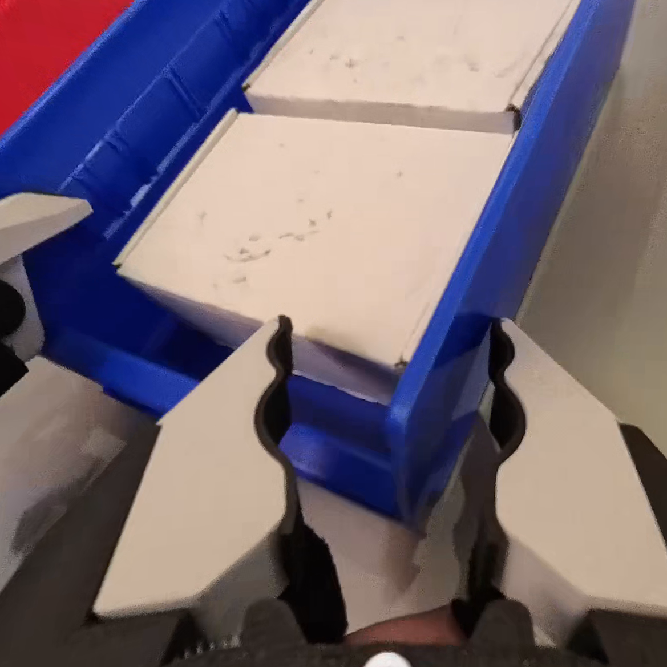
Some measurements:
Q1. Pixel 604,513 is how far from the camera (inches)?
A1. 2.6 inches

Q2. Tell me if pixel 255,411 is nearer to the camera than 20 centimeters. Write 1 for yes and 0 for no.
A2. 1

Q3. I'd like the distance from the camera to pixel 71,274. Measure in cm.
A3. 23.1 centimeters

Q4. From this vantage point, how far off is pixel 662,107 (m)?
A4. 0.224 meters

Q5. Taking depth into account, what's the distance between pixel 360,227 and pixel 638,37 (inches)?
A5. 8.8 inches

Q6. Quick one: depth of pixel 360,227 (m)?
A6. 0.181 meters

